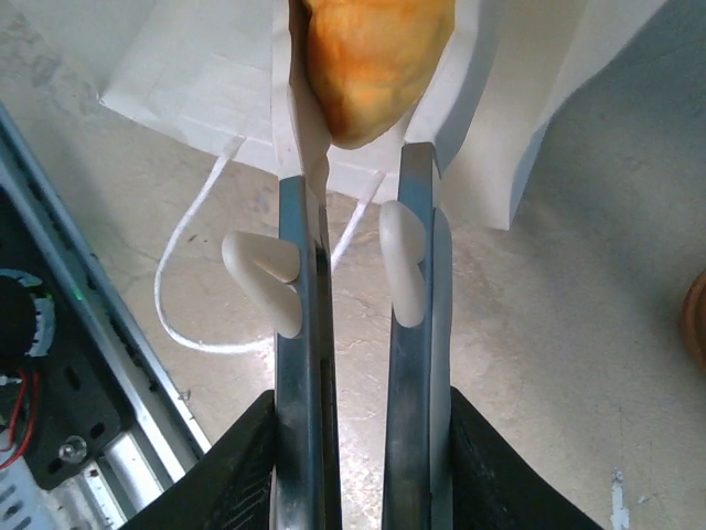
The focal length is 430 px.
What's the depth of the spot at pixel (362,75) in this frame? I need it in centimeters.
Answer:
11.0 cm
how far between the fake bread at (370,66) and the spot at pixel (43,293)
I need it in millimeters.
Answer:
260 mm
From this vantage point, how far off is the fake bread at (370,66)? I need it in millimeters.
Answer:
109 mm
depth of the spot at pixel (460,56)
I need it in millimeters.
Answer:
91 mm
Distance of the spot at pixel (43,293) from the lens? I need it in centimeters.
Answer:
26.5 cm
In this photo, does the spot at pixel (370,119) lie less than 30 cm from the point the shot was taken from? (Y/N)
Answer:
Y
